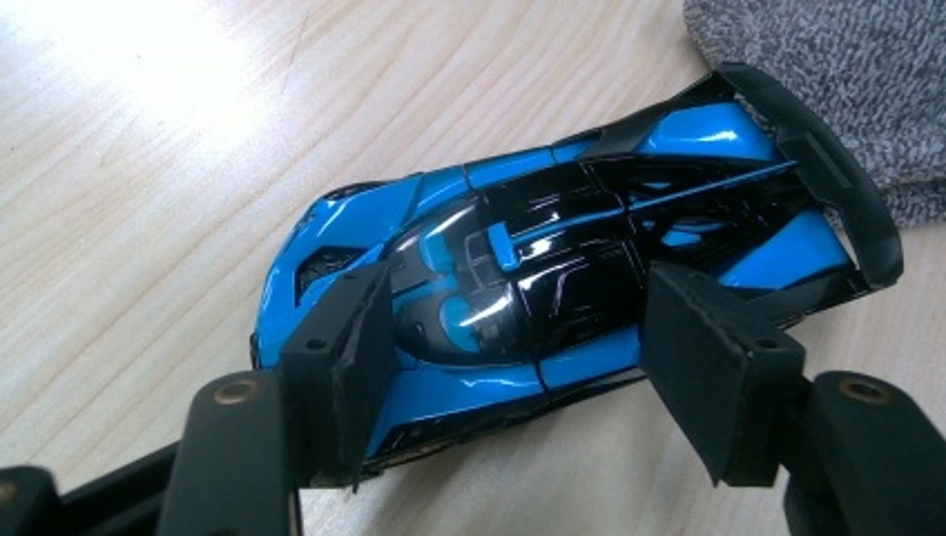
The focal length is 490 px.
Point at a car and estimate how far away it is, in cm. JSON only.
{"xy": [516, 240], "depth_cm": 9.3}
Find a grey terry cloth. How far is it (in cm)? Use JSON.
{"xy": [853, 52], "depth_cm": 17.3}
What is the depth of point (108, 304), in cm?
13.7
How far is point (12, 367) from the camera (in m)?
0.13
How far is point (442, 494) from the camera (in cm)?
11.5
